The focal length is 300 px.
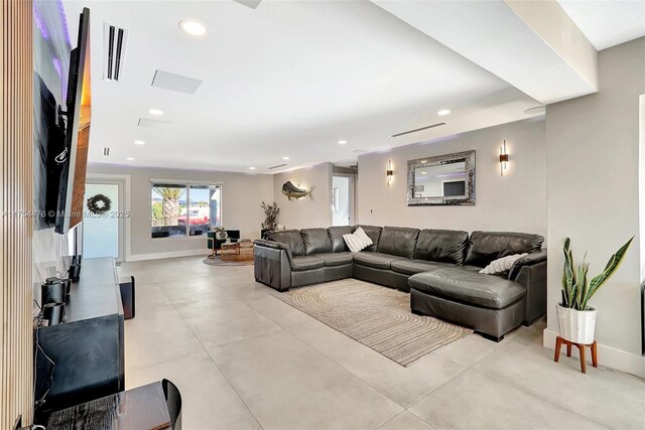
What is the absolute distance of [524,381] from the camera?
2125 millimetres

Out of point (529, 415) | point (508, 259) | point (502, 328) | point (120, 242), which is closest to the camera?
point (529, 415)

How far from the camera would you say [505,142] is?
4.32m

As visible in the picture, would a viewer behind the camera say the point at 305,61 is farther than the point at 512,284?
No

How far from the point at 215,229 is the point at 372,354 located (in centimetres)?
682

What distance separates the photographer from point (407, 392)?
79.0 inches

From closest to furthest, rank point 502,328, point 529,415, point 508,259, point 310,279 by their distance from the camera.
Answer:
point 529,415, point 502,328, point 508,259, point 310,279

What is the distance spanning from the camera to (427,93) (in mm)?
2951

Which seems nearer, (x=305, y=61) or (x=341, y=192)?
(x=305, y=61)

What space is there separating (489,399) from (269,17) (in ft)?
9.15

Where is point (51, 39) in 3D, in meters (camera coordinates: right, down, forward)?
(-1.45, -0.94, 1.58)

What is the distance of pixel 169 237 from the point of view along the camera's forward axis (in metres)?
8.15

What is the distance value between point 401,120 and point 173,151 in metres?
4.40

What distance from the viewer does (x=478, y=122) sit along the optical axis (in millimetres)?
4012

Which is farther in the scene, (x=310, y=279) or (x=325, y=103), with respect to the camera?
(x=310, y=279)

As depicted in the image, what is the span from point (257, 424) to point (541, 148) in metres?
4.52

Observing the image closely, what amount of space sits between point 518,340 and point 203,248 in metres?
7.90

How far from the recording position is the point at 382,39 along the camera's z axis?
79.7 inches

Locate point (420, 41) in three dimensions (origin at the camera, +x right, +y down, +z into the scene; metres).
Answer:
(0.68, -1.20, 2.04)

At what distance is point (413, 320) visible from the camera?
10.7 feet

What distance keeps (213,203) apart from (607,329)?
868 centimetres

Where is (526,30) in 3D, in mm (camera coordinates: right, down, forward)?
(1072, -969, 1550)

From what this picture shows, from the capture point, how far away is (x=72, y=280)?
2441mm
